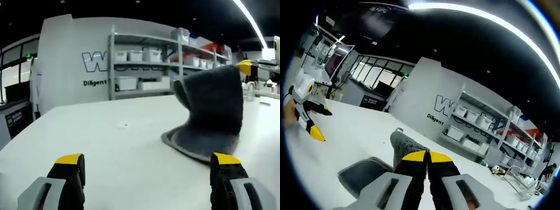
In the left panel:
What depth does the camera see the bench located at [116, 138] at?
Answer: 315 mm
Order point [198, 171] and point [194, 50] by distance to the camera: which is closest?
Answer: point [198, 171]
Is point [213, 25] in front of point [147, 143], as seen from the camera?
Answer: no
camera to point [192, 145] distance pls
Answer: 223 mm
What distance is point [109, 188] from the camera at?
Answer: 142 mm
